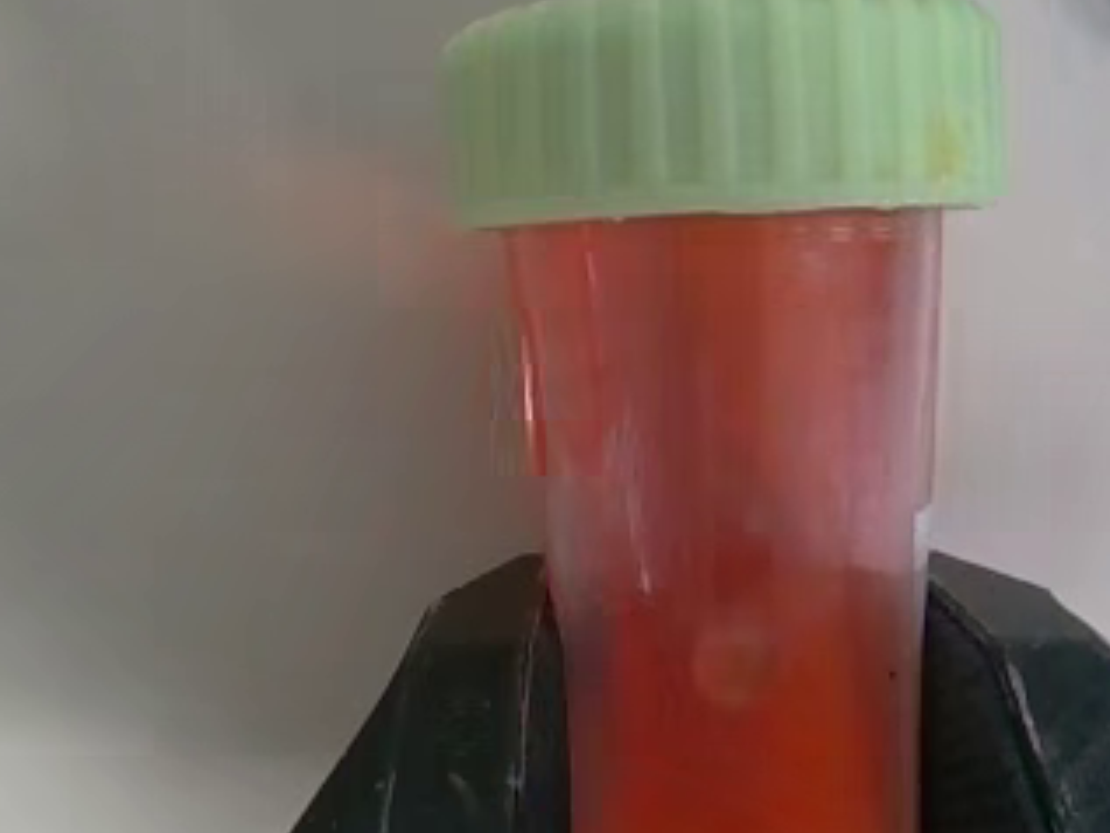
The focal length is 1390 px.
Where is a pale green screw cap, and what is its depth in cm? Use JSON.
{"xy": [709, 92], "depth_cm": 7.3}
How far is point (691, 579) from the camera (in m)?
0.08
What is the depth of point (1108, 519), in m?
0.11
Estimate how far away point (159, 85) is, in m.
0.10
